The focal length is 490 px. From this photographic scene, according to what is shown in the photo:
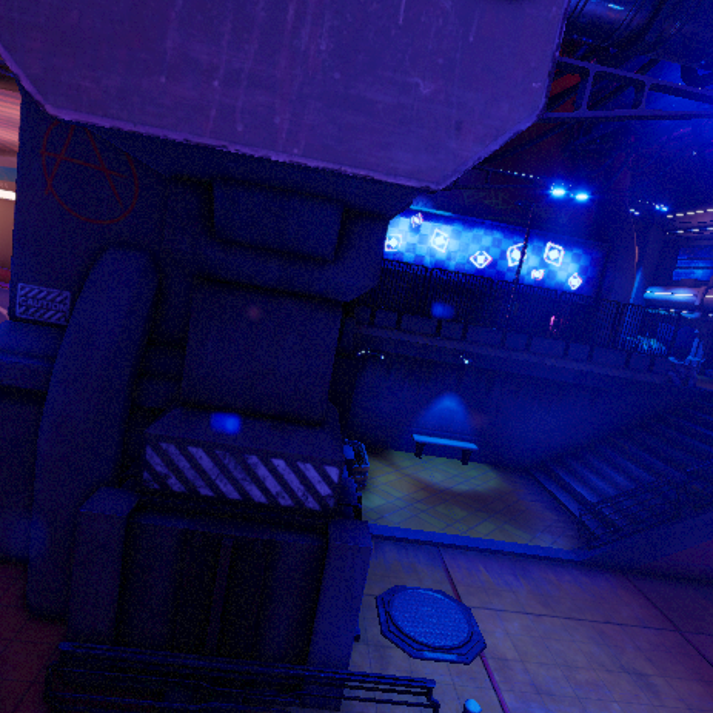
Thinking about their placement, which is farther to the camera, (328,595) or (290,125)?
(328,595)

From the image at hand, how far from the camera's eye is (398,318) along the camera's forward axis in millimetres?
18125

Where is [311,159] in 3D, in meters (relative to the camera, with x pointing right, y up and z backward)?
(-0.36, 1.59, -3.99)

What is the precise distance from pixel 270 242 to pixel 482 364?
13.4 m

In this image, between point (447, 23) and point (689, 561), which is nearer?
point (447, 23)

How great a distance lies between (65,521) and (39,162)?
6.05 m

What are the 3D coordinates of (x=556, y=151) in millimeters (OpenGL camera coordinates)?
(9831, 10054, -24414)

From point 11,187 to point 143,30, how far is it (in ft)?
171

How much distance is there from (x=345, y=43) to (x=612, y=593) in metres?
13.1

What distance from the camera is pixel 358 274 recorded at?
6.86 meters

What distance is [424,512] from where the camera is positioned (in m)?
14.2

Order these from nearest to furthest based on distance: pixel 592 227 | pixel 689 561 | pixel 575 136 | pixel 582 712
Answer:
pixel 582 712 < pixel 689 561 < pixel 575 136 < pixel 592 227

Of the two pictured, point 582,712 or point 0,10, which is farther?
point 582,712

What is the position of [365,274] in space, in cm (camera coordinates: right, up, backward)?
(13, 113, -687)

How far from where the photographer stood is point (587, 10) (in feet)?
22.3

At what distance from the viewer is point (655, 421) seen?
19548 millimetres

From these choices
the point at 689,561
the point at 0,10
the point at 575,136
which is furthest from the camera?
the point at 575,136

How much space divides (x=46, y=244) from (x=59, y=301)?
101cm

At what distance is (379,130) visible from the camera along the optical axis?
13.1ft

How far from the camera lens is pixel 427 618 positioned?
31.6 ft

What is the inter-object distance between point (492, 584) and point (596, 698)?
10.1 feet

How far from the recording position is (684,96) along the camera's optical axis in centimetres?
495

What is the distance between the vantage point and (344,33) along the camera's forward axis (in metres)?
3.85
